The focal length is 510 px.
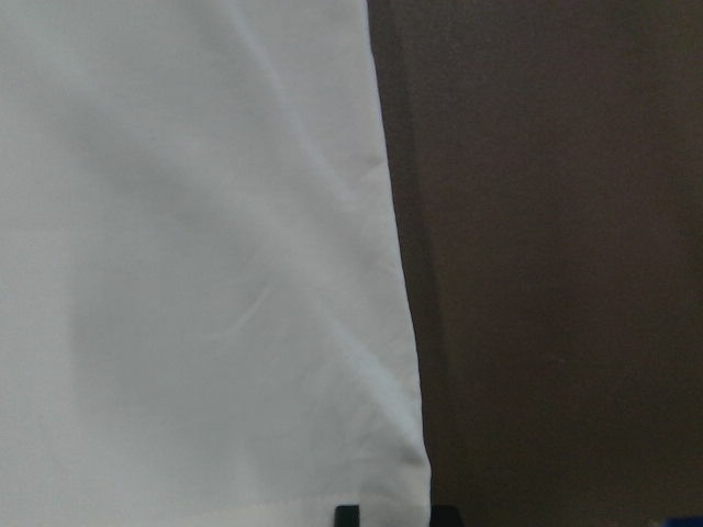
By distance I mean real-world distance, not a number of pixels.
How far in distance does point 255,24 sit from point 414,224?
0.083 meters

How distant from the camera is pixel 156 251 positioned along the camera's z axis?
16.2 centimetres

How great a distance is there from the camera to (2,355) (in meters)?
0.161

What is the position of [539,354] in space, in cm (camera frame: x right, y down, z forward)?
(5.9, 2.9, 15.9)

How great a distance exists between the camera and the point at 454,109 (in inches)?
6.43

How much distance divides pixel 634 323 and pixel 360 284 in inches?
3.41

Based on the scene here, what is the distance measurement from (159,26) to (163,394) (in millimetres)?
119

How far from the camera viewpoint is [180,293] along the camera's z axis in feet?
0.528

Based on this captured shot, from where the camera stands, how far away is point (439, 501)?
0.157 m

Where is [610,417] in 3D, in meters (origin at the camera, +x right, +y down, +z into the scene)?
(0.080, 0.049, 0.158)

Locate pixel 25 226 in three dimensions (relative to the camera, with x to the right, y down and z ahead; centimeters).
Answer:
(-10.5, -1.1, 16.3)

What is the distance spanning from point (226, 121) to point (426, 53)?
0.068 meters

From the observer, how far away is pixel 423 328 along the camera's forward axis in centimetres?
16.0

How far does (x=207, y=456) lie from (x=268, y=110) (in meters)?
0.111

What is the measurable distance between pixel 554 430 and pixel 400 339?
0.055 m

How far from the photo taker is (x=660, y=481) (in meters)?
0.157

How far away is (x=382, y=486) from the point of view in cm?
15.7

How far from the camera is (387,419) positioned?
0.157m
